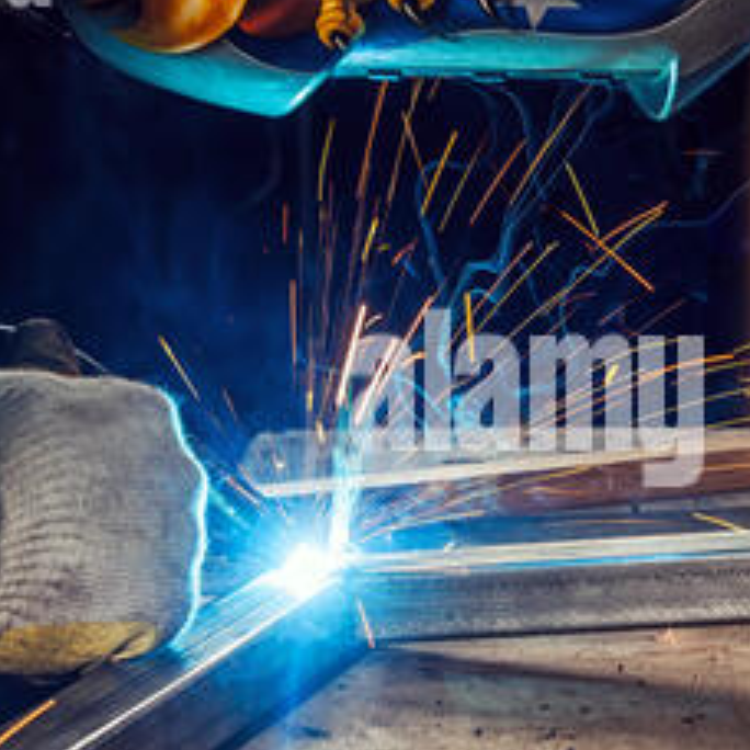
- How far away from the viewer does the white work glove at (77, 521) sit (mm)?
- ~589 mm.
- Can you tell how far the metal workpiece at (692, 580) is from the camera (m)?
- ~0.714 m.
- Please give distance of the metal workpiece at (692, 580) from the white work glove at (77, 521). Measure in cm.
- ~26.1 cm.
